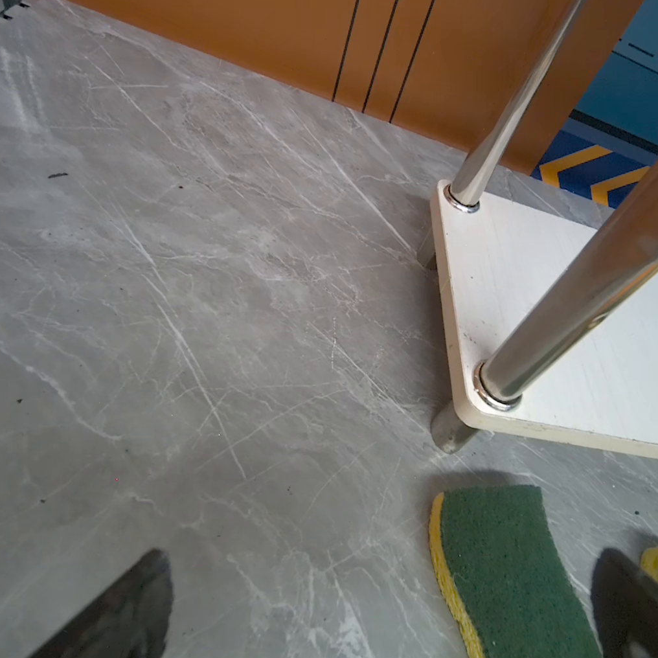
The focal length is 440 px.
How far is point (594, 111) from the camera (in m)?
0.53
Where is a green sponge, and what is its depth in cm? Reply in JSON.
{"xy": [535, 657], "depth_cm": 21.0}
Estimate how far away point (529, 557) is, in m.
0.24
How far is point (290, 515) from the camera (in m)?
0.23
